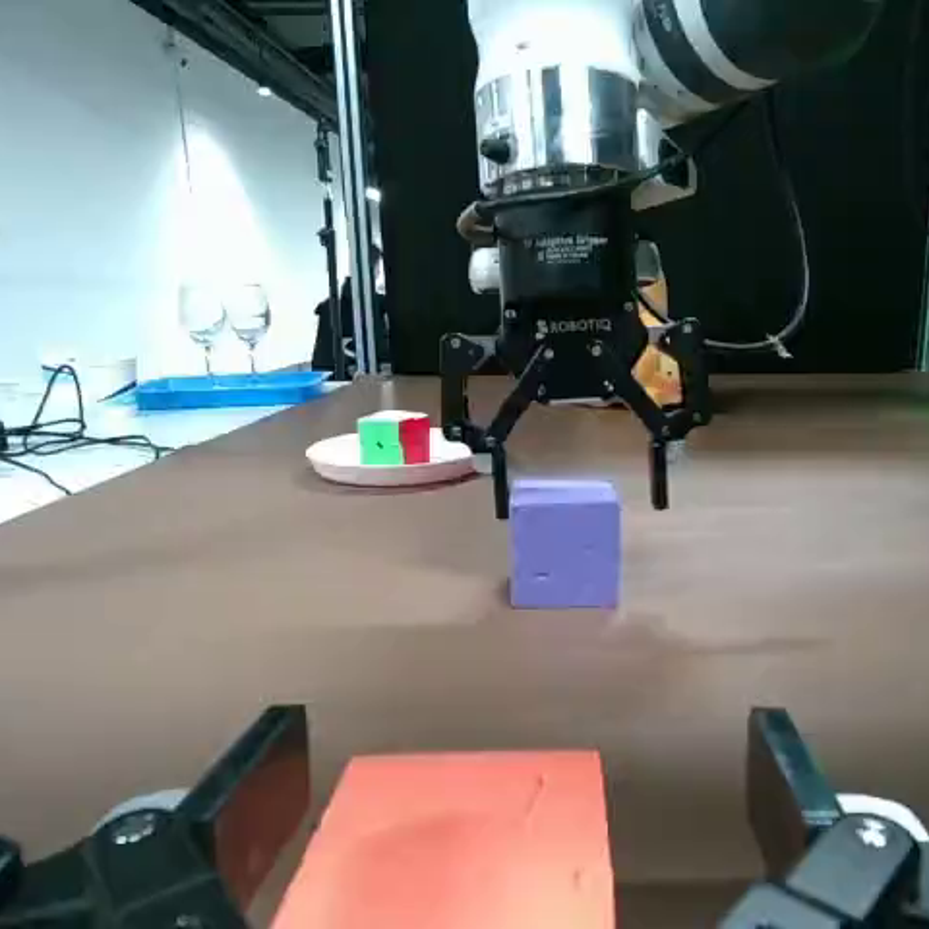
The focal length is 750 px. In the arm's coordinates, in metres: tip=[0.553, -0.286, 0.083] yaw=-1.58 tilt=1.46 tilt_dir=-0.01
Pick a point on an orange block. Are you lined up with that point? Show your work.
Orange block: at (455, 835)
Spot straight below the gripper: (537, 818)
Gap right in the picture ≈ -0.017 m
Gap up in the picture ≈ -0.004 m
Picture right, in the arm's axes = (cos(yaw), sin(yaw)) = (cos(-1.58), sin(-1.58)) = (-0.009, -1.000)
Picture up, in the arm's axes = (-sin(yaw), cos(yaw)) = (1.000, -0.009)
Move = gap right · picture right + gap up · picture up = -0.017 · (-0.009, -1.000) + (-0.004) · (1.000, -0.009) = (-0.004, 0.017) m
New position = tip + move = (0.553, -0.286) + (-0.004, 0.017) = (0.549, -0.269) m
Distance to move = √((-0.004)² + 0.017²) = 0.017 m
Lined up (within 0.02 m)? 0.017 < 0.02, so yes
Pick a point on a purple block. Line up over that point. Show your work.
Purple block: at (566, 546)
Spot straight below the gripper: (537, 818)
Gap right in the picture ≈ 0.001 m
Gap up in the picture ≈ 0.249 m
Picture right, in the arm's axes = (cos(yaw), sin(yaw)) = (cos(-1.58), sin(-1.58)) = (-0.009, -1.000)
Picture up, in the arm's axes = (-sin(yaw), cos(yaw)) = (1.000, -0.009)
Move = gap right · picture right + gap up · picture up = 0.001 · (-0.009, -1.000) + 0.249 · (1.000, -0.009) = (0.249, -0.003) m
New position = tip + move = (0.553, -0.286) + (0.249, -0.003) = (0.802, -0.289) m
Distance to move = √(0.249² + (-0.003)²) = 0.249 m
Lined up already (within 0.02 m)? 0.249 ≥ 0.02, so no
